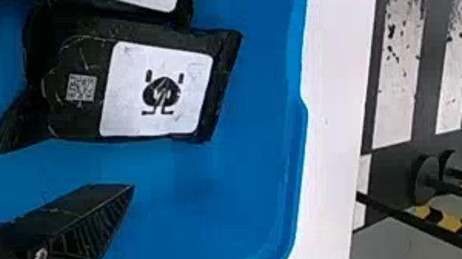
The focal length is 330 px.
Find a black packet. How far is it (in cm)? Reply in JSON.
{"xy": [87, 79], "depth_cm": 18.1}
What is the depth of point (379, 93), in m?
1.76
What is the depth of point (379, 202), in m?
1.55
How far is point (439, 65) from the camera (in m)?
2.14
